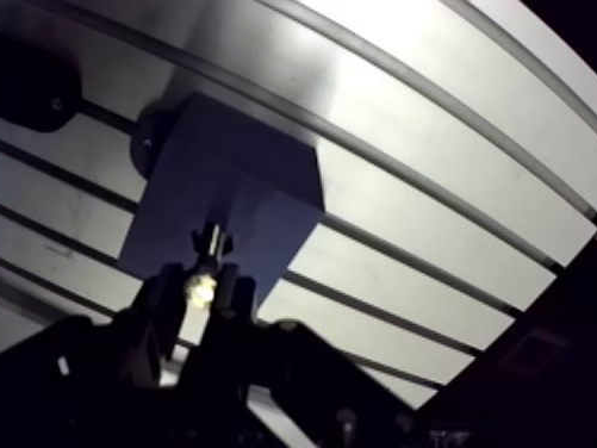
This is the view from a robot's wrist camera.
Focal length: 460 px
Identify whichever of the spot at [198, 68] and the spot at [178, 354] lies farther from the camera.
The spot at [178, 354].

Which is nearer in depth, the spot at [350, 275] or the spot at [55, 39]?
The spot at [55, 39].

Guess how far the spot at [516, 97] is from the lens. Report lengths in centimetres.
About 23.6 centimeters.

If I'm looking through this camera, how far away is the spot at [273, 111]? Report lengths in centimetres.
About 24.2 centimeters.

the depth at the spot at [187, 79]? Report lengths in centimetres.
About 23.0 centimeters.

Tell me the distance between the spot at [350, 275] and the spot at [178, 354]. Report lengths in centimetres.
About 15.1 centimeters.

